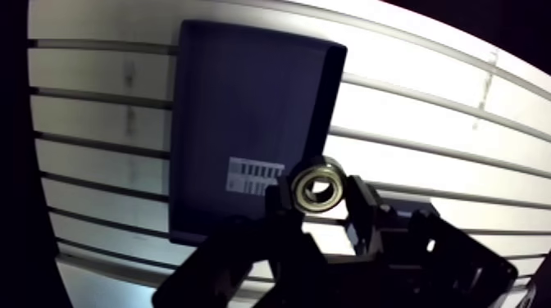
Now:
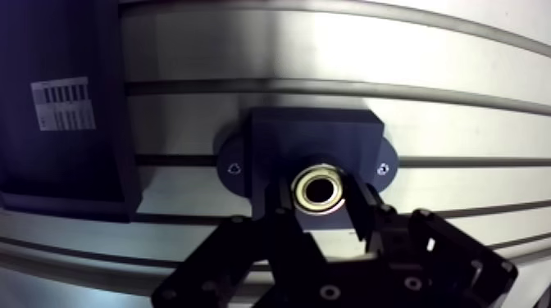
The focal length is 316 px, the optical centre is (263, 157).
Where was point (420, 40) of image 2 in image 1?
[465, 169]
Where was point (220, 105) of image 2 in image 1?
hidden
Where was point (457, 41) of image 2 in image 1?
[483, 169]
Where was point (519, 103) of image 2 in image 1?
[508, 200]
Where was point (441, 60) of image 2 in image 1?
[472, 179]
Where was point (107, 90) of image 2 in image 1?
hidden
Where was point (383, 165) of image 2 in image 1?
hidden
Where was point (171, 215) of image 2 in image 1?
hidden
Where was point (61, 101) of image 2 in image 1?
[255, 175]
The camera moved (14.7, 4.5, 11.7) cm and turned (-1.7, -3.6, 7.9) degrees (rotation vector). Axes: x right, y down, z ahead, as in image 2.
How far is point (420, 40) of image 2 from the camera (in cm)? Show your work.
Match in image 1: (465, 169)
Lens distortion: too large to triangulate
Estimated depth ≈ 16.7 cm
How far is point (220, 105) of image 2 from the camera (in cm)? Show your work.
Match in image 1: hidden, so can't triangulate
Estimated depth ≈ 18.7 cm
